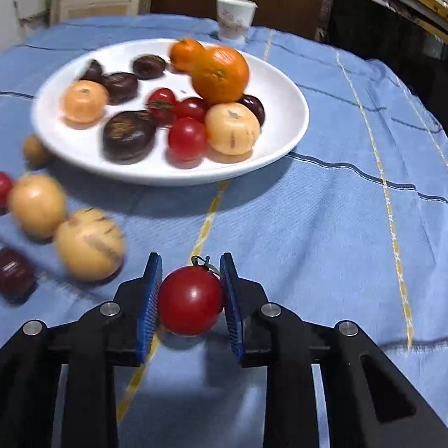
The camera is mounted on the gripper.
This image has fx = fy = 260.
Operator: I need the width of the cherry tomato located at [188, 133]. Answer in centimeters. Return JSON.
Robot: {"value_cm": 3}
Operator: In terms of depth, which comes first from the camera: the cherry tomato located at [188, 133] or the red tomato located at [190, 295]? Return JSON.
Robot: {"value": "red tomato"}
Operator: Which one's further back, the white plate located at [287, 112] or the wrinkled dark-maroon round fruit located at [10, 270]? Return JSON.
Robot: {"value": "white plate"}
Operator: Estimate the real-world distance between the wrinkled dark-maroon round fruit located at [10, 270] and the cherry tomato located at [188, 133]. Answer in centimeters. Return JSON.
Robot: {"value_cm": 14}
